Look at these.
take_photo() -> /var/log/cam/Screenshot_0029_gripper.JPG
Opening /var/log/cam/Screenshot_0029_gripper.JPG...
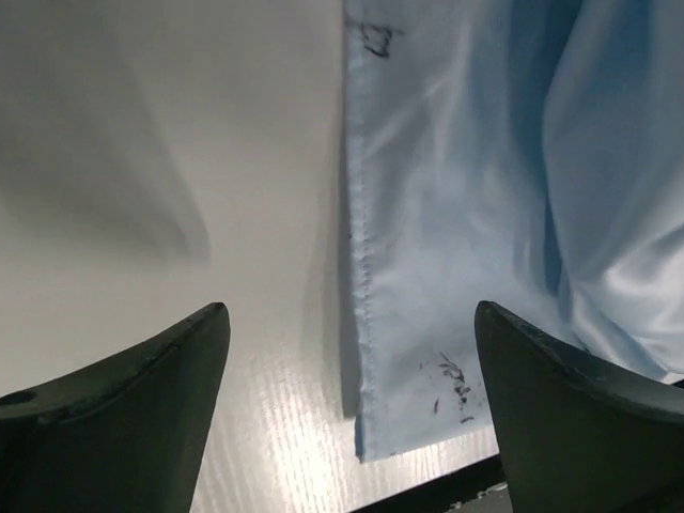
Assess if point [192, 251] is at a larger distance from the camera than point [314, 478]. no
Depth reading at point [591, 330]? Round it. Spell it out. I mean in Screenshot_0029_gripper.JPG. twenty centimetres
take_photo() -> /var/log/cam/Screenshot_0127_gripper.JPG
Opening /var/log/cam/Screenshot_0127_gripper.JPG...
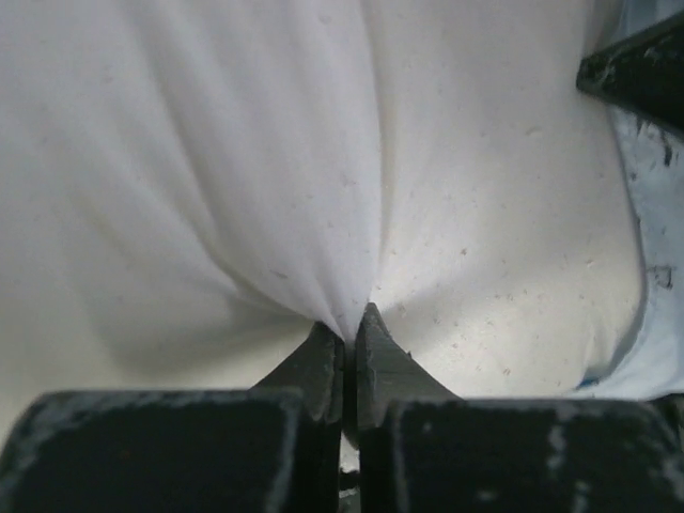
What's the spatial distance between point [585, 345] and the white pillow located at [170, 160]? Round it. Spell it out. twenty centimetres
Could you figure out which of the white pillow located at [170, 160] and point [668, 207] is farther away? point [668, 207]
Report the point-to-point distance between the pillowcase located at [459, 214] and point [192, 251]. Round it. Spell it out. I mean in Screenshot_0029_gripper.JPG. ten centimetres
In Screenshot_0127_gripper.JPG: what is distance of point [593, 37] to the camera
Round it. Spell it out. eighteen centimetres
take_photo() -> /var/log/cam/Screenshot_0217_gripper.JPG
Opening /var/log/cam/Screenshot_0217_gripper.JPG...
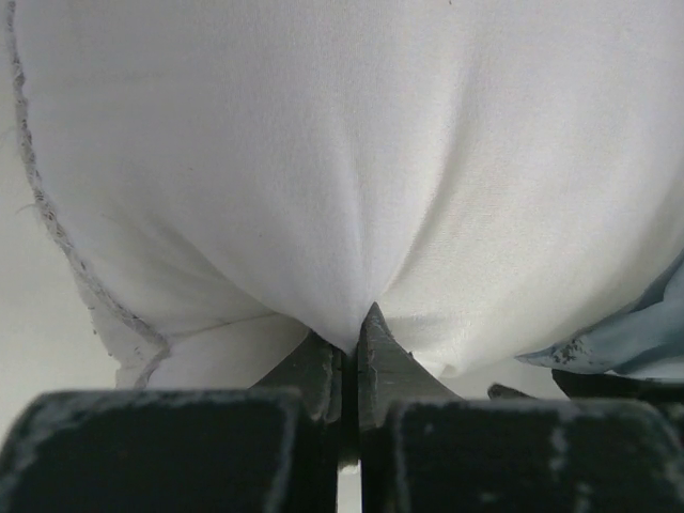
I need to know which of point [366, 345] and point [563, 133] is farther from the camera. point [563, 133]
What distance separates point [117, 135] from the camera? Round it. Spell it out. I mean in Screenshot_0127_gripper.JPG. fourteen centimetres
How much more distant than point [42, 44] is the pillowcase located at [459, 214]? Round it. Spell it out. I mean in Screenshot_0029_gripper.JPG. five centimetres
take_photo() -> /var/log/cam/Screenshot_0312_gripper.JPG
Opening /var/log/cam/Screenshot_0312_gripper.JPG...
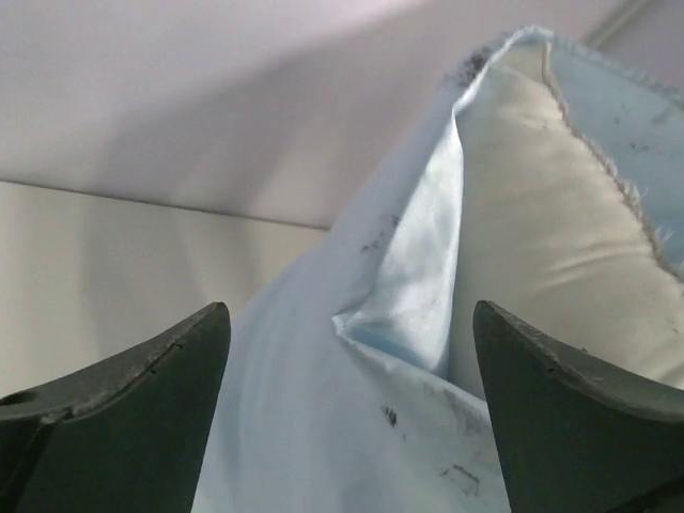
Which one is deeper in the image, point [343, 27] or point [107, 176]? point [107, 176]
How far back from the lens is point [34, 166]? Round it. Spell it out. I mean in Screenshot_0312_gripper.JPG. sixty-eight centimetres
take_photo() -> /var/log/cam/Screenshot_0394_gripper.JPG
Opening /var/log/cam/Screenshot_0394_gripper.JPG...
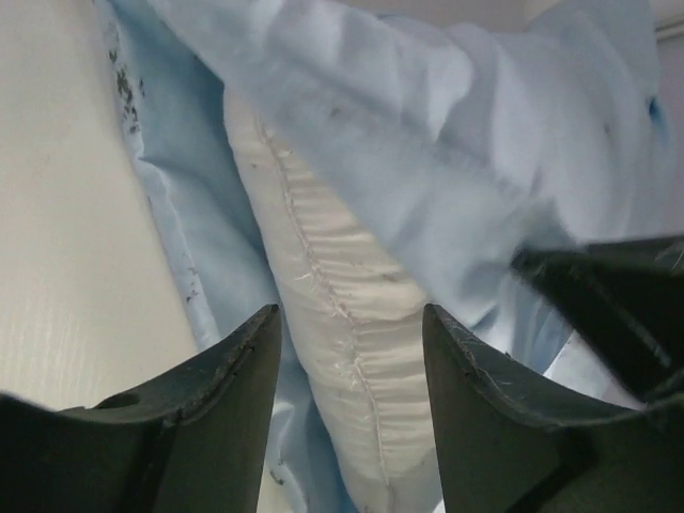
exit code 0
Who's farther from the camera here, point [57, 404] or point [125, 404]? point [57, 404]
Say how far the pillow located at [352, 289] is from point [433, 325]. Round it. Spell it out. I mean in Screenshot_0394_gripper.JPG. eleven centimetres
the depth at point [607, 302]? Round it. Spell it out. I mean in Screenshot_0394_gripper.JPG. eighteen centimetres
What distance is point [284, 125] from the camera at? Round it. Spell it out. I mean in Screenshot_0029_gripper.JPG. fifteen centimetres
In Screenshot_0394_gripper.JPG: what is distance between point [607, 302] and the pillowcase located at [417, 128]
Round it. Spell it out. eleven centimetres
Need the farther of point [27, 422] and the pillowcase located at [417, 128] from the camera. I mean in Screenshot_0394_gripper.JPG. the pillowcase located at [417, 128]
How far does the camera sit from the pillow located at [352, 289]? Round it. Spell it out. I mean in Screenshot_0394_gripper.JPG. twenty-three centimetres
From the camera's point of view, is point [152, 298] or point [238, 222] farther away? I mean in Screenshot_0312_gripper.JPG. point [238, 222]
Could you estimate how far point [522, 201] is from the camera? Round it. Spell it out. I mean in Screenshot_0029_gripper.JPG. nineteen centimetres
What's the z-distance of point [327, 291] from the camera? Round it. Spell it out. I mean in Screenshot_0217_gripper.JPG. fourteen centimetres
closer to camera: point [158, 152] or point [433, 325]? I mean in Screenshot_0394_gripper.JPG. point [433, 325]
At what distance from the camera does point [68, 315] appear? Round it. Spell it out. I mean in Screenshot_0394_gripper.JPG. twenty-two centimetres
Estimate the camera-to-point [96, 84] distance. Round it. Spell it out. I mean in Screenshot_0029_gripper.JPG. thirteen centimetres
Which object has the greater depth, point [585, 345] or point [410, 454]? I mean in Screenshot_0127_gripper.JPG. point [585, 345]
